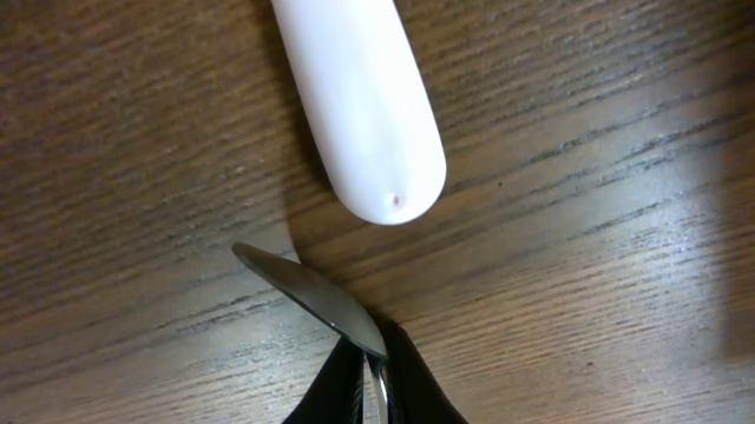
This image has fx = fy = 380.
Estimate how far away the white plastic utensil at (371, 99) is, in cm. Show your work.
True size ~ 2.1 cm
Opposite edges: (309, 121), (421, 83)
Size in the image = sqrt((421 - 309)**2 + (121 - 83)**2) = 118 px
Depth = focal length * true size / size in the image = 380 * 2.1 / 118 = 6.8 cm
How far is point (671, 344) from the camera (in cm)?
9.5
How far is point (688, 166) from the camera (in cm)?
7.7
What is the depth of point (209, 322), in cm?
9.4
